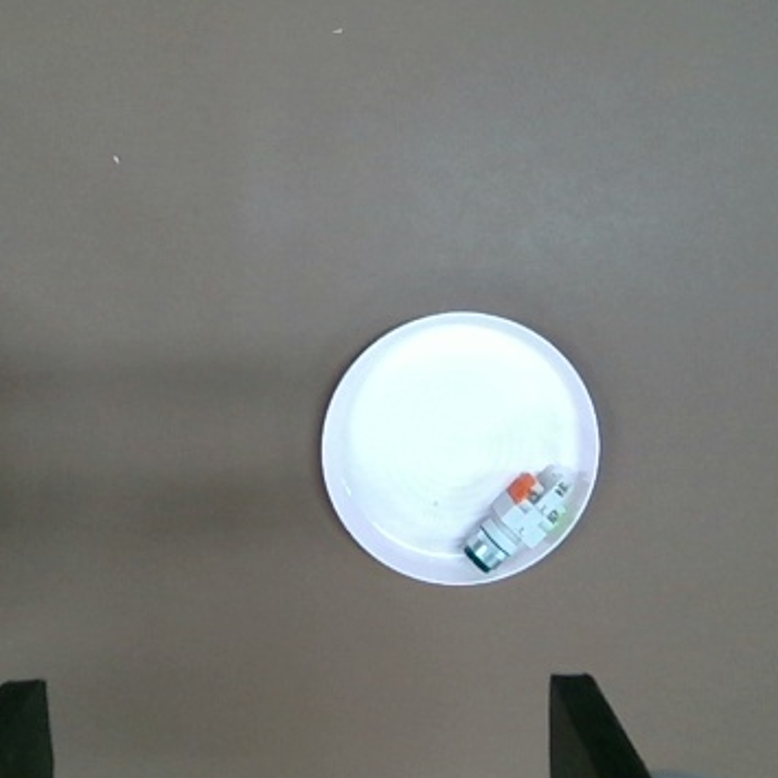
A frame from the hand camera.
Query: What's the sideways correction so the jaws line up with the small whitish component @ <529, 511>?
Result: Roughly 12.7 centimetres to the right.
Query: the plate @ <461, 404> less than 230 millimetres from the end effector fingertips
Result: No
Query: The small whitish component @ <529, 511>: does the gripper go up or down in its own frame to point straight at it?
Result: Move down.
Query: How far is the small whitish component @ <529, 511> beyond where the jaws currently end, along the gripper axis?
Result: About 38.0 centimetres.
